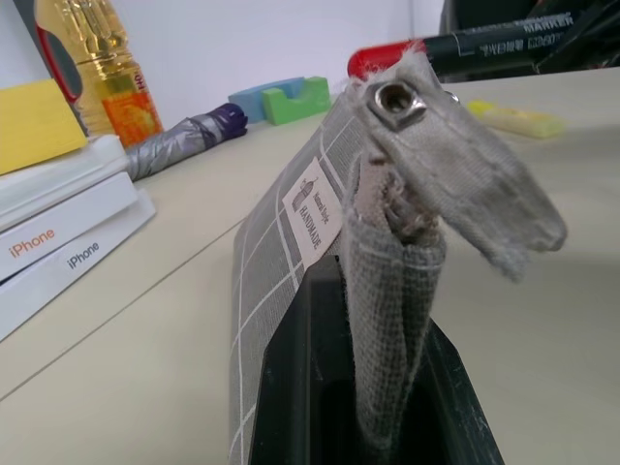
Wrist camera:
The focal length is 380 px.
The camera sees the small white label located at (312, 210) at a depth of 14 centimetres.
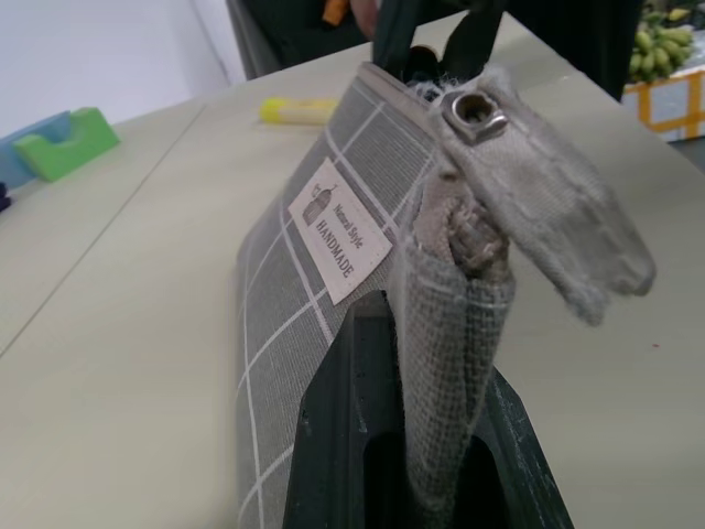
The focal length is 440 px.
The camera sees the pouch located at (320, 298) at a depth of 14 centimetres.
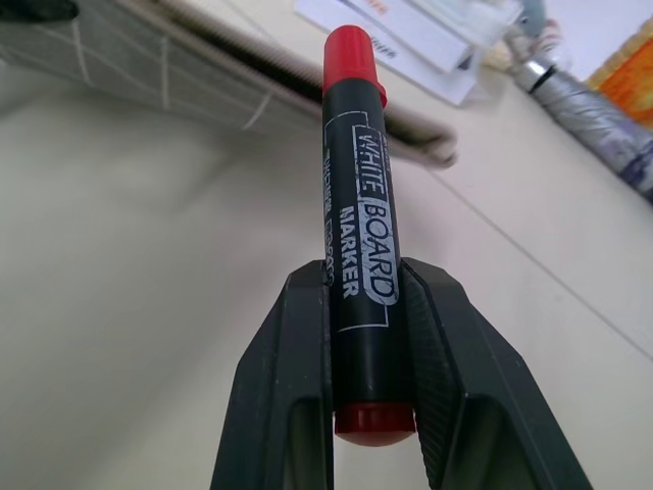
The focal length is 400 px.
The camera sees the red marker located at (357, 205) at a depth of 9 centimetres.
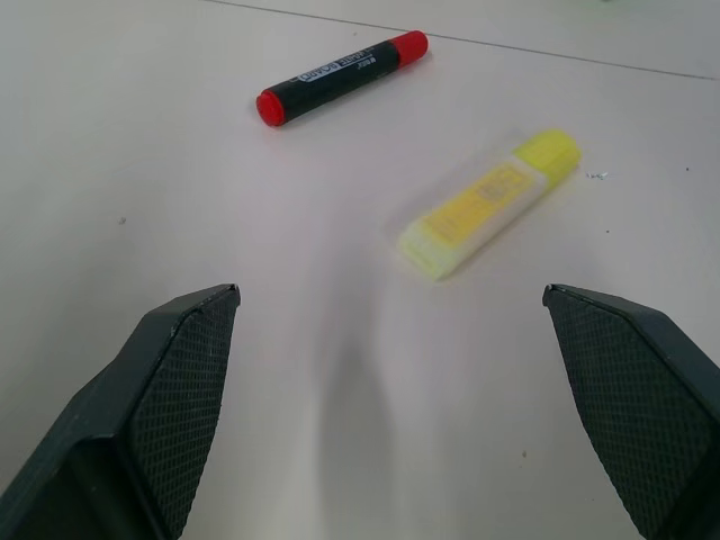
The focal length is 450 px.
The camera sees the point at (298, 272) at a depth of 17 centimetres.
